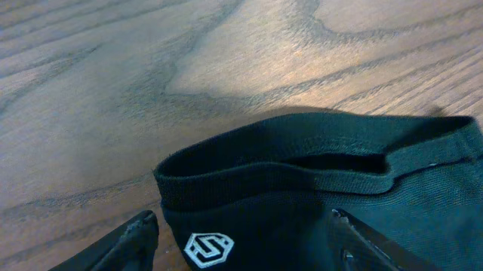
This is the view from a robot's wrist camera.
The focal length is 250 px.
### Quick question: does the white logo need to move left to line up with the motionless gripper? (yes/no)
no

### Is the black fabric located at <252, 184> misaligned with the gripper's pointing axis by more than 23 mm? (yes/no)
no

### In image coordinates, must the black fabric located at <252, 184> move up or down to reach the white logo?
down

